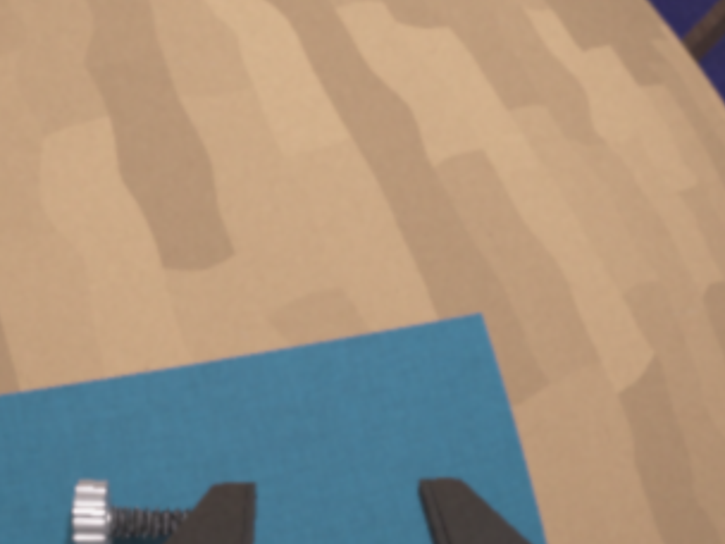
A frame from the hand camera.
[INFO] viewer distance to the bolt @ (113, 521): 8.9 in
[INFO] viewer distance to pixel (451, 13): 19.1 in
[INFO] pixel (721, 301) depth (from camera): 17.8 in
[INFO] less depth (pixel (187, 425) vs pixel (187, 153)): pixel (187, 425)
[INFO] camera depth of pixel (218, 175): 13.5 in
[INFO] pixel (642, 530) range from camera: 13.3 in
